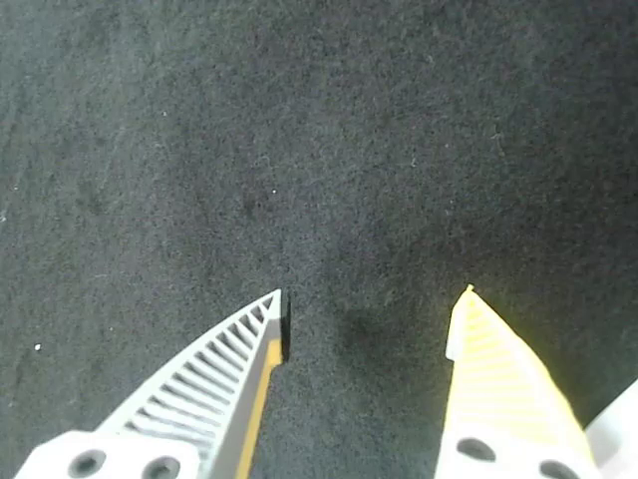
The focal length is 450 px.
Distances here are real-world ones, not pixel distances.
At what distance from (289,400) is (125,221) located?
0.276ft

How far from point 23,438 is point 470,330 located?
165mm

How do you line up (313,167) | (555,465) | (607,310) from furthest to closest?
(313,167) → (607,310) → (555,465)

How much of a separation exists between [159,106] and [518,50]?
0.116 metres

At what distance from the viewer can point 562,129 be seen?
0.119 metres

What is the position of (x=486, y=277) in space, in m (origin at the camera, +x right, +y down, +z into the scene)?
(0.045, 0.010, 0.121)

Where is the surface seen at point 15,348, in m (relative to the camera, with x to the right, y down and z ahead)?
(-0.114, 0.041, 0.170)

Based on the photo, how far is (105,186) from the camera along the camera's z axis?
16.3 centimetres

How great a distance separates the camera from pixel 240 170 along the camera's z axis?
0.147m

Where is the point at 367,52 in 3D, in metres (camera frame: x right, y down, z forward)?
(0.015, -0.057, 0.137)

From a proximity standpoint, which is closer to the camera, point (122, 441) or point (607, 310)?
point (122, 441)

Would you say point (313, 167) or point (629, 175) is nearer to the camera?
point (629, 175)

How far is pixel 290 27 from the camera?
14.5 centimetres

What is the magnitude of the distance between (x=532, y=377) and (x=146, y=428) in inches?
2.83

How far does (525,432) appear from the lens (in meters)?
0.073

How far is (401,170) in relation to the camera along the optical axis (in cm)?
13.1

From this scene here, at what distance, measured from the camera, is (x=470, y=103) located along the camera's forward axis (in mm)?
127

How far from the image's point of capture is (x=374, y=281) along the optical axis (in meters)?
0.130

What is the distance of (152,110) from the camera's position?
0.159 meters

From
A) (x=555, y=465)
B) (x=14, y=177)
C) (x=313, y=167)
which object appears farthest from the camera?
(x=14, y=177)

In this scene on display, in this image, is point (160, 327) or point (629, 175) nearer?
point (629, 175)

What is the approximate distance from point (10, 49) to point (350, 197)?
0.159 meters

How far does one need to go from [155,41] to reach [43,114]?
5.5 cm
